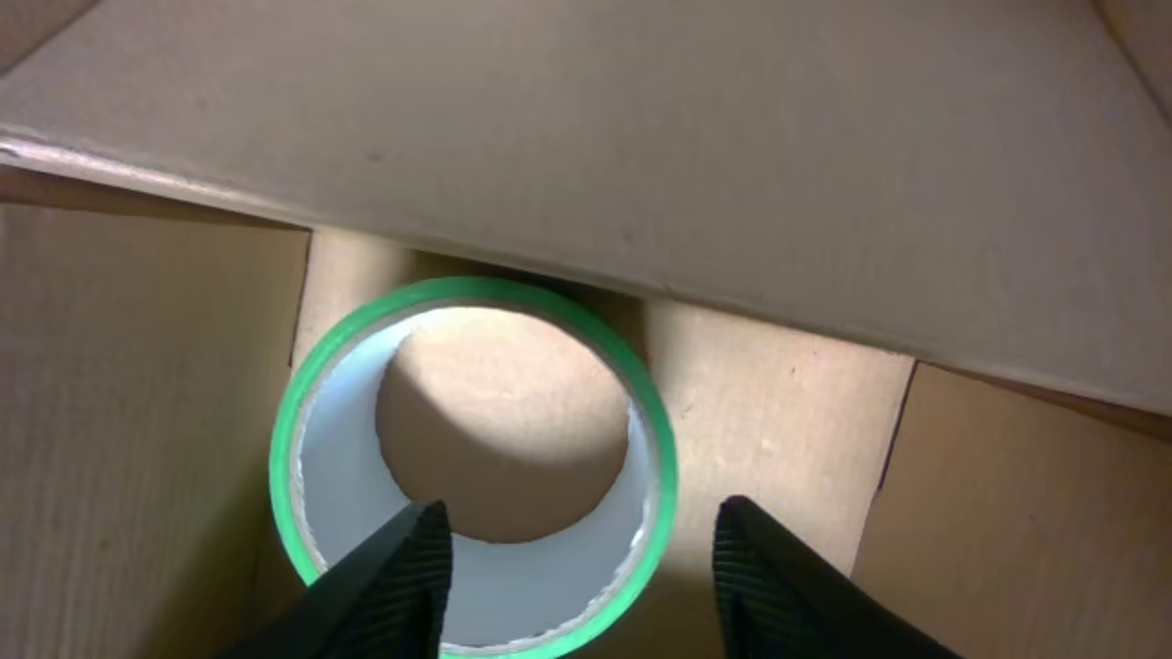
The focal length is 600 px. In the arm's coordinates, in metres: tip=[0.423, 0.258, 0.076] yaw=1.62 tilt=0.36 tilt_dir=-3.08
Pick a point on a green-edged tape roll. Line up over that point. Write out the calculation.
Green-edged tape roll: pixel (458, 291)
Going straight down, the gripper lands at: (582, 422)
Gap right in the picture ≈ -0.026 m
Gap up in the picture ≈ 0.039 m
Picture right, in the arm's axes = (cos(yaw), sin(yaw)) = (cos(1.62), sin(1.62)) = (-0.049, 0.999)
Picture up, in the arm's axes = (-sin(yaw), cos(yaw)) = (-0.999, -0.049)
Move = gap right * picture right + gap up * picture up = -0.026 * (-0.049, 0.999) + 0.039 * (-0.999, -0.049) = (-0.038, -0.028) m
Target = tip + move = (0.423, 0.258) + (-0.038, -0.028) = (0.385, 0.230) m
Distance to move = sqrt((-0.038)^2 + (-0.028)^2) = 0.047 m
Lined up to begin with (within 0.02 m)? 0.047 >= 0.02, so no
